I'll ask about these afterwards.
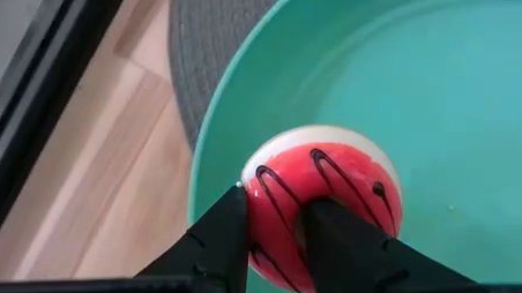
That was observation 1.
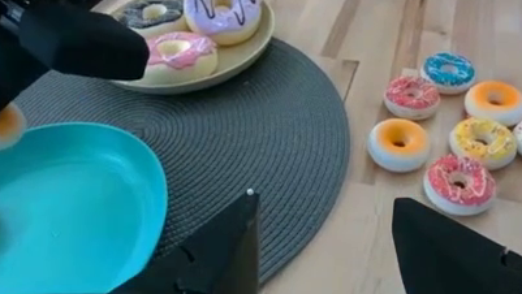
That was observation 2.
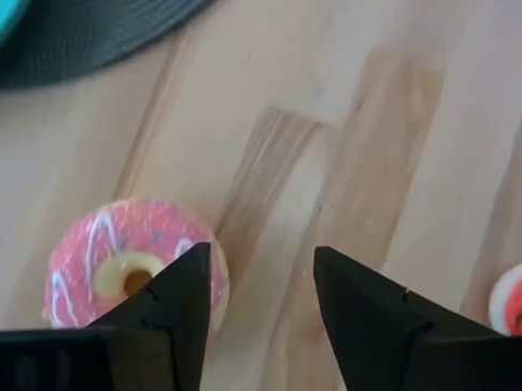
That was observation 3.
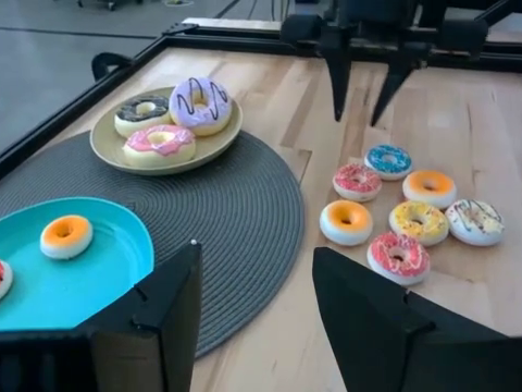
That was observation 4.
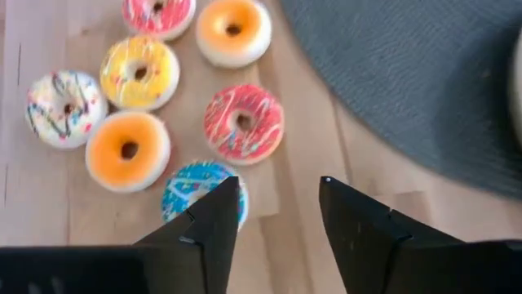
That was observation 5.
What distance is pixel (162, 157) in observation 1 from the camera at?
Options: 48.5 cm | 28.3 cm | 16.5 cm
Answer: 16.5 cm
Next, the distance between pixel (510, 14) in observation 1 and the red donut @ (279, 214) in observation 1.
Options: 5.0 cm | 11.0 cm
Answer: 11.0 cm
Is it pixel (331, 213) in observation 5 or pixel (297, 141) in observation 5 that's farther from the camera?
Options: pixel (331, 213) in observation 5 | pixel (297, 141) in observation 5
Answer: pixel (297, 141) in observation 5
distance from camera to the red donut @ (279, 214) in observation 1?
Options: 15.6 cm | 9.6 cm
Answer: 9.6 cm
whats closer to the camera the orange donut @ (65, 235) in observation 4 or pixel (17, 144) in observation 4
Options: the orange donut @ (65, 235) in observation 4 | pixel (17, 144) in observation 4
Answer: the orange donut @ (65, 235) in observation 4
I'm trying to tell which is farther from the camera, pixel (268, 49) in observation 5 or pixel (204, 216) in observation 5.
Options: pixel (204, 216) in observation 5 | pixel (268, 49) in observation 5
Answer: pixel (268, 49) in observation 5
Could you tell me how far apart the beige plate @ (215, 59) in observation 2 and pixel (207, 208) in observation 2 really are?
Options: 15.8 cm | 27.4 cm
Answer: 15.8 cm
